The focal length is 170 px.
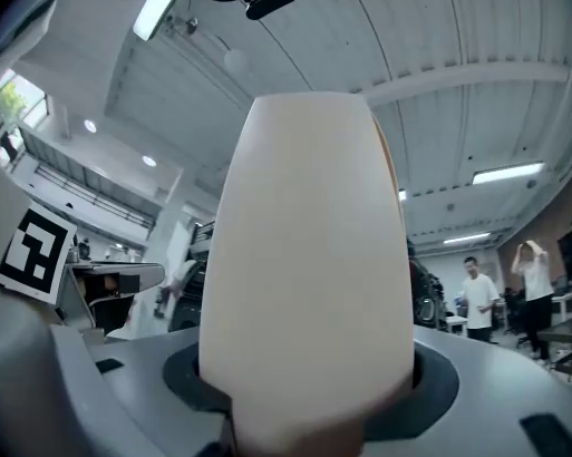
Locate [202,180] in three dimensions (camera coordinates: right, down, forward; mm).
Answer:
(-1293, -743, 2463)

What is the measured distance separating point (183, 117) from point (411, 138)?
9.119 feet

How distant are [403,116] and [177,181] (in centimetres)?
287.9

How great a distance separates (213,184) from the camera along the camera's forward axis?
100.62 inches

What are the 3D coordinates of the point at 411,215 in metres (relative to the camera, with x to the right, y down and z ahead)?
(2.648, -0.294, 2.975)

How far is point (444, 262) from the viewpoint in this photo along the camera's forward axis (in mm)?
3610

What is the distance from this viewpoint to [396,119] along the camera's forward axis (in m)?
1.42

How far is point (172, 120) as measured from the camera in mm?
1768

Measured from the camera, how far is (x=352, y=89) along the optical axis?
50.27 inches

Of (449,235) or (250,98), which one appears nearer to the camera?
(250,98)

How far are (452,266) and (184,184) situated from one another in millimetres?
6526

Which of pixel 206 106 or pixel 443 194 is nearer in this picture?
pixel 206 106

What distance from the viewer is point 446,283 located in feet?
11.03

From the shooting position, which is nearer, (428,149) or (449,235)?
(428,149)

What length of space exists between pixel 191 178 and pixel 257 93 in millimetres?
1473

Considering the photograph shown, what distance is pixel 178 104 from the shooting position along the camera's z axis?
5.152 ft

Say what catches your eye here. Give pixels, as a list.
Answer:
- pale pink box (306,254)

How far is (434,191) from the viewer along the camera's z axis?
2.19 meters
